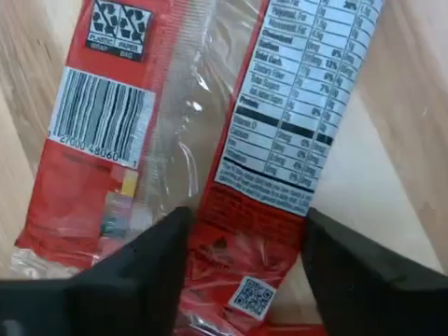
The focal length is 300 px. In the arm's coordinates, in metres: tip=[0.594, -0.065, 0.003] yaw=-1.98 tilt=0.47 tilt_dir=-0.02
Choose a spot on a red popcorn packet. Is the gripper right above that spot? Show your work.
Red popcorn packet: at (282, 177)
Where the gripper would land: (242, 220)
Gap right in the image ≈ 0.013 m
Gap up in the image ≈ 0.015 m
Image right, in the arm's axes = (cos(yaw), sin(yaw)) = (cos(-1.98), sin(-1.98)) = (-0.398, -0.917)
Image up, in the arm's axes = (-sin(yaw), cos(yaw)) = (0.917, -0.398)
Move = gap right · image right + gap up · image up = 0.013 · (-0.398, -0.917) + 0.015 · (0.917, -0.398) = (0.009, -0.018) m
Goal = tip + move = (0.594, -0.065) + (0.009, -0.018) = (0.603, -0.083) m
Length of the move = √(0.009² + (-0.018)²) = 0.02012 m
Lined up (within 0.02 m)? 0.02012 ≥ 0.02, so no
